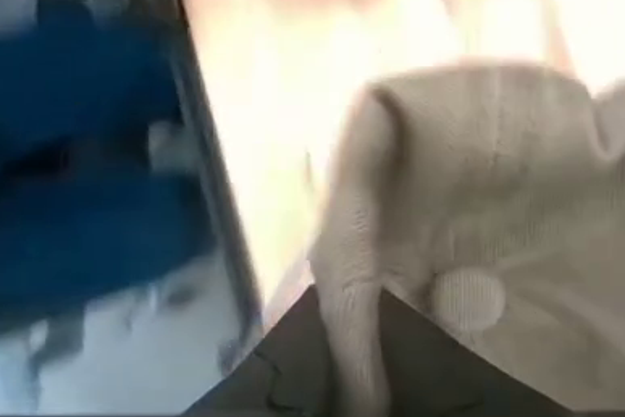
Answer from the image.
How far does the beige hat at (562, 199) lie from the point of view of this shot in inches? ~7.2 inches.
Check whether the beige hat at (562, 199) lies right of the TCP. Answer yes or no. Yes.
